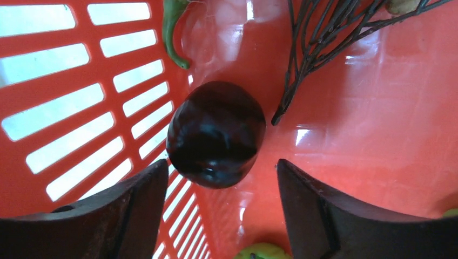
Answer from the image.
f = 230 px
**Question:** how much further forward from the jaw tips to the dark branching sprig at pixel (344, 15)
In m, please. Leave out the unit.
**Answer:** 0.028

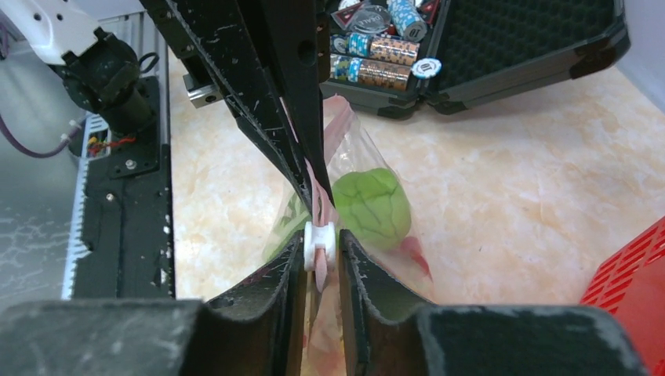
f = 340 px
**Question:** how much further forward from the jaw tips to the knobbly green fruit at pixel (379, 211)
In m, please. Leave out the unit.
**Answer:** 0.034

